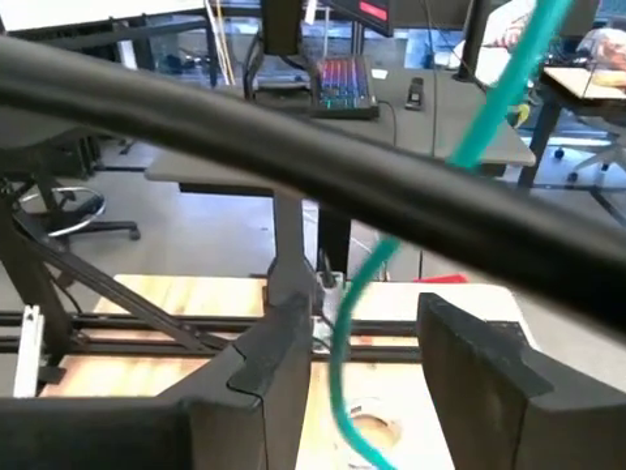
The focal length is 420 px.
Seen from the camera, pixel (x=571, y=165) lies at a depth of 3.0 m.
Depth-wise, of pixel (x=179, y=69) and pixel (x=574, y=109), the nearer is pixel (x=574, y=109).
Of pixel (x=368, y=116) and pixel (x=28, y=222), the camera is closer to pixel (x=28, y=222).
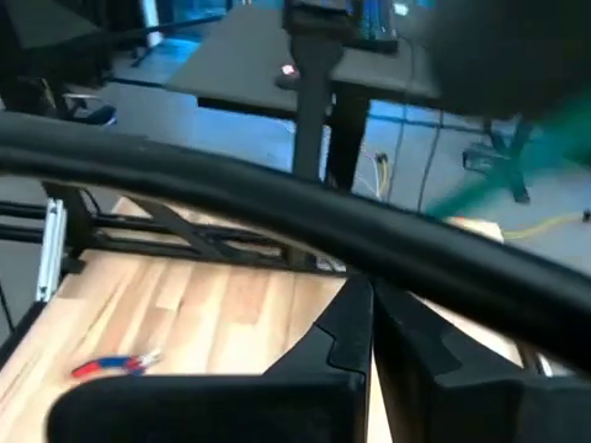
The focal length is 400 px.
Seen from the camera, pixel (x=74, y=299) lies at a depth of 0.6 m.
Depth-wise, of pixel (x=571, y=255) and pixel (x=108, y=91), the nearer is pixel (x=571, y=255).
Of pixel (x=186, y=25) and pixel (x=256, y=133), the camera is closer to pixel (x=256, y=133).
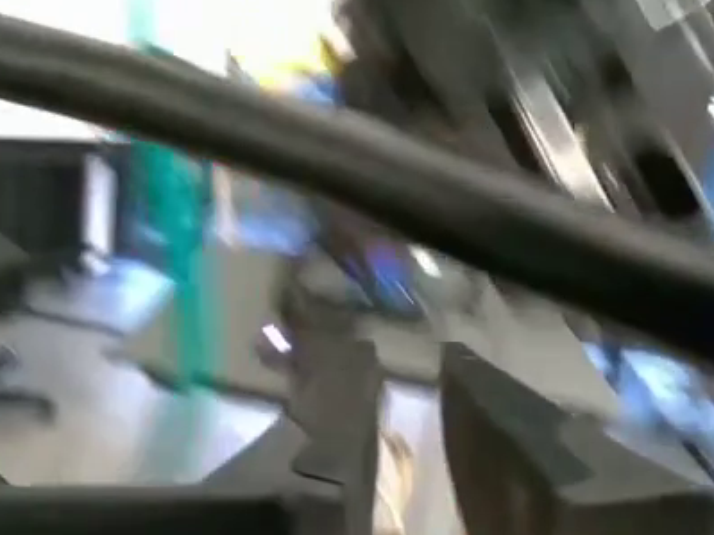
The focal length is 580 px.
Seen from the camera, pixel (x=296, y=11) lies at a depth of 3.1 m.
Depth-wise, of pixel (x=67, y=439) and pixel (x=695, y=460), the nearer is pixel (x=67, y=439).
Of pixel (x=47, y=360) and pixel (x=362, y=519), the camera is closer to pixel (x=362, y=519).
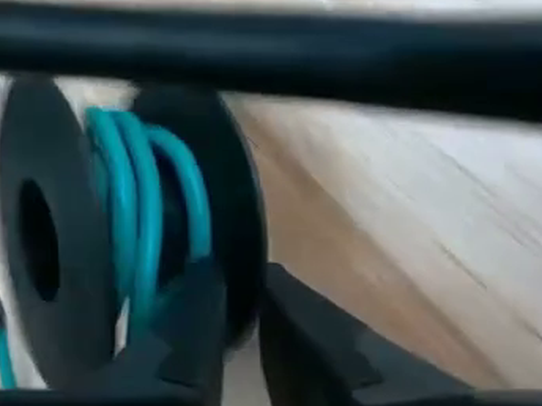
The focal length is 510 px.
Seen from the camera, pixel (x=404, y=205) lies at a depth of 0.1 m.
